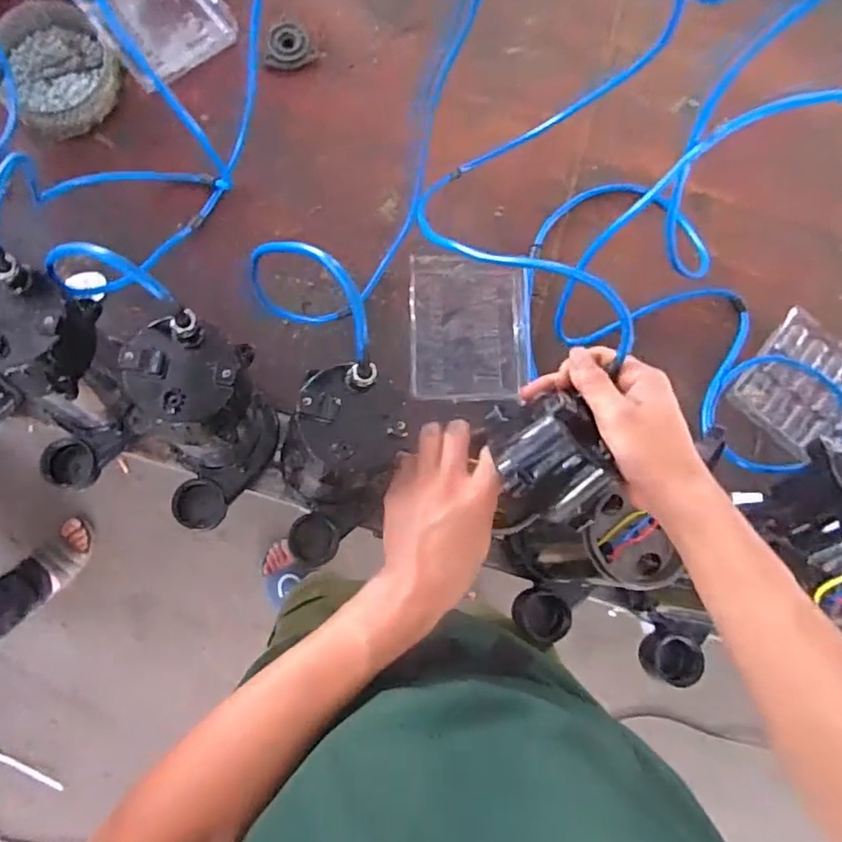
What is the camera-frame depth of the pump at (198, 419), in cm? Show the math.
Edges: (140, 329), (221, 522)
Actual size across the view: about 19.1 cm
Size in pixels = sqrt((221 - 140)^2 + (522 - 329)^2) = 209 px
Focal length: about 580 px
Distance = focal length * actual size / size in pixels = 580 * 19.1 / 209 = 53.0 cm
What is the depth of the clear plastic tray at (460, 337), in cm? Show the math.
Edges: (458, 256), (458, 402)
Actual size across the view: about 17.1 cm
Size in pixels = 402 - 256 = 146 px
Distance = focal length * actual size / size in pixels = 580 * 17.1 / 146 = 67.9 cm
